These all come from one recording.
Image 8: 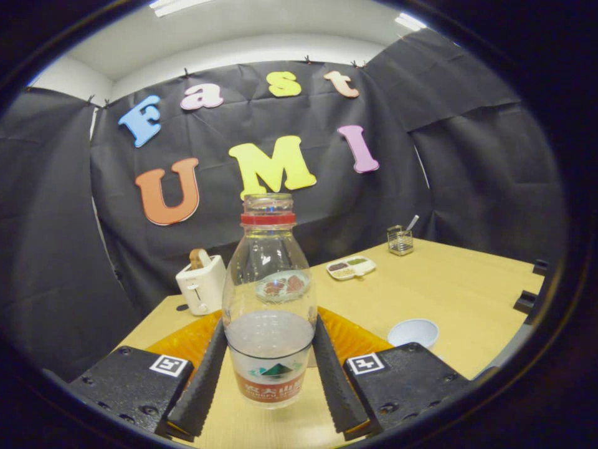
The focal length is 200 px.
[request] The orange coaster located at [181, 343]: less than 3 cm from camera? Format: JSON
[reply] {"answer": false}
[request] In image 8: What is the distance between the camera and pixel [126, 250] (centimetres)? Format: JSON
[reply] {"answer_cm": 67.6}
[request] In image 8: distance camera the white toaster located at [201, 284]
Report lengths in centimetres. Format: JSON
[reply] {"answer_cm": 49.7}
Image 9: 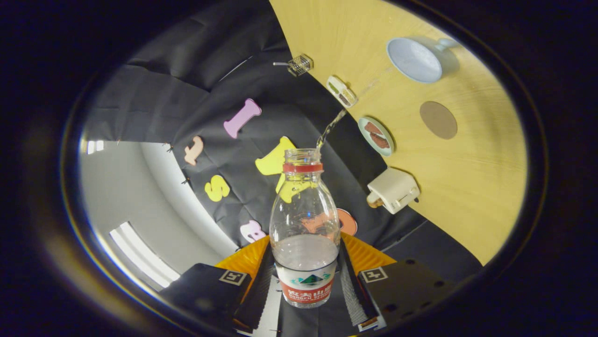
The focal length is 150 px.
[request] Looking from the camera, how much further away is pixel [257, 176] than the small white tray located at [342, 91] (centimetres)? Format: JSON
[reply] {"answer_cm": 46.9}
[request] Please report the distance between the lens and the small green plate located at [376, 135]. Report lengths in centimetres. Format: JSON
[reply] {"answer_cm": 53.7}
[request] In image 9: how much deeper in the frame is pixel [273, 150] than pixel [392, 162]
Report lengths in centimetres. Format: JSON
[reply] {"answer_cm": 25.4}
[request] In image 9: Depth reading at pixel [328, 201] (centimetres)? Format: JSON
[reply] {"answer_cm": 11.0}
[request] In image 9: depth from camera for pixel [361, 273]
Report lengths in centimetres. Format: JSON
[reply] {"answer_cm": 6.6}
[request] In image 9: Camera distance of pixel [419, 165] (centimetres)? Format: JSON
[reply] {"answer_cm": 37.2}
